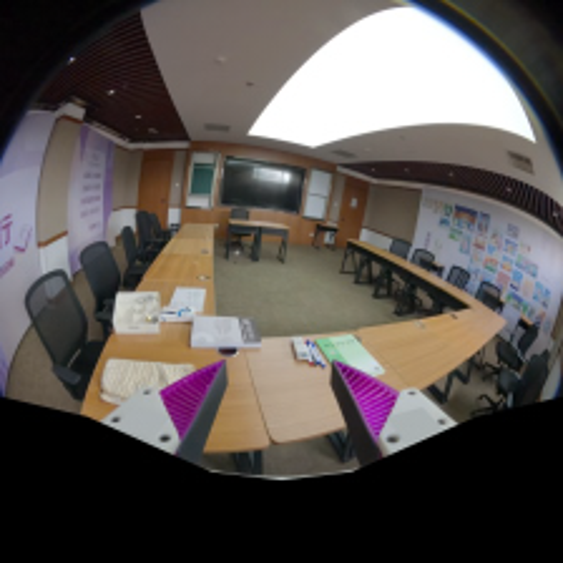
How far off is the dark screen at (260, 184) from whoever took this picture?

5.52 metres

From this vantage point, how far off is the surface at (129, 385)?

0.49 metres

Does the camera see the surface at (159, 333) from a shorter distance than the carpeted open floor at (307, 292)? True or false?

true

